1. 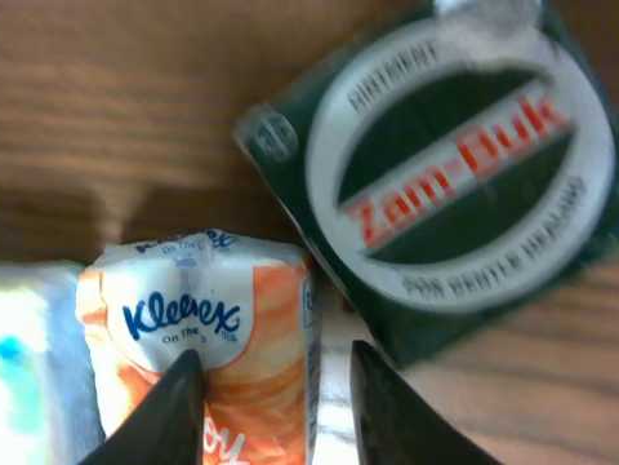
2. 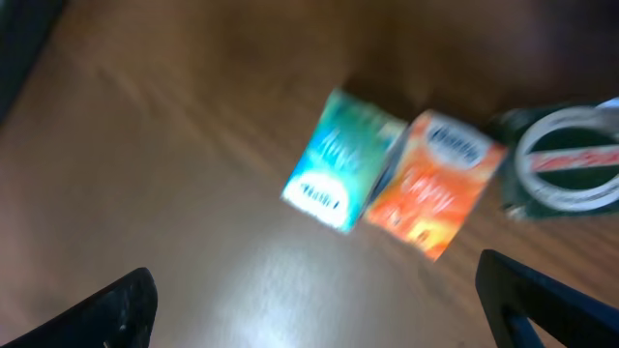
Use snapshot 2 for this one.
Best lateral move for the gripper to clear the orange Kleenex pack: left.
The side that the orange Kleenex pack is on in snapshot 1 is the left.
